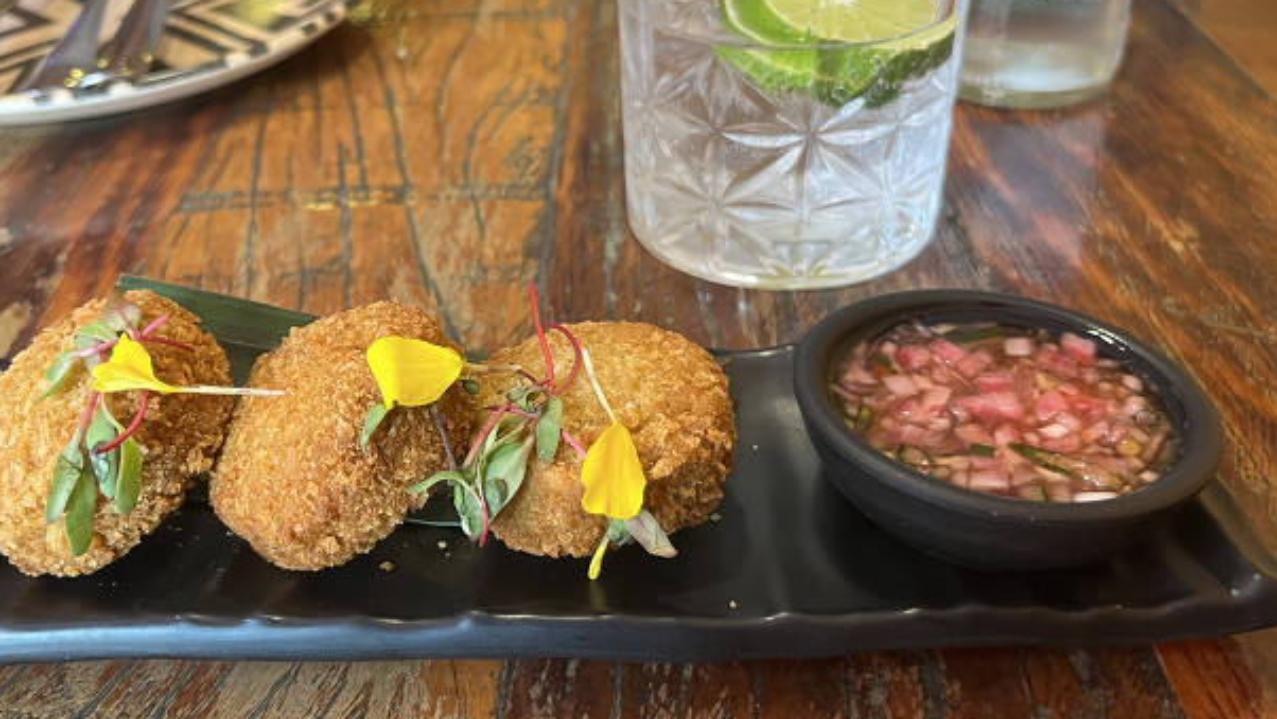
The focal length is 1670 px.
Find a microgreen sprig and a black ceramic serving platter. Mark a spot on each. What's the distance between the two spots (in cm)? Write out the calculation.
Microgreen sprig: pixel (100, 427), depth ≈ 32.2 cm
Black ceramic serving platter: pixel (520, 599), depth ≈ 31.5 cm
Gap across the image ≈ 8.7 cm
Depth gap = 32.2 - 31.5 = 0.7 cm
Total distance = √(gap across the image² + depth gap²) = √(8.7² + 0.7²) = 8.7 cm
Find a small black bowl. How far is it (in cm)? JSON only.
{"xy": [989, 512], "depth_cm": 29.6}
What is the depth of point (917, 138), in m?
0.429
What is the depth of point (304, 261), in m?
0.463
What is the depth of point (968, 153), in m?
0.503
